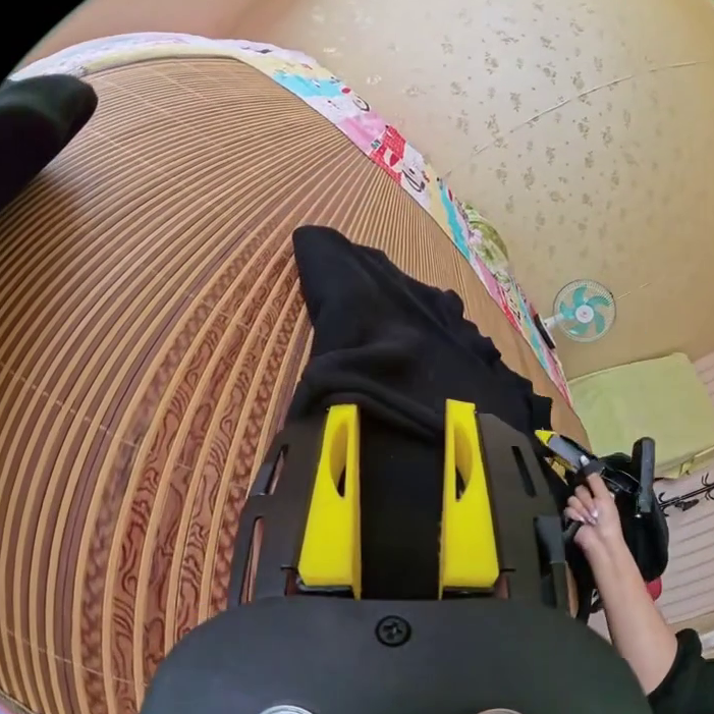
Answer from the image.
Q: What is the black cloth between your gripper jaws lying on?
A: The black cloth is lying on a brown striped mat.
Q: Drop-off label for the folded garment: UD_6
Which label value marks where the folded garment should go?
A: The folded garment should go to UD_6.
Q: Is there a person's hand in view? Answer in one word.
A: Yes
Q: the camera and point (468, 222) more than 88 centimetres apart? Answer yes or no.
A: Yes.
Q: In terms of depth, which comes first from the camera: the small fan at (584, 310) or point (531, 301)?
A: The small fan at (584, 310).
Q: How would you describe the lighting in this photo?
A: Bright and fairly even
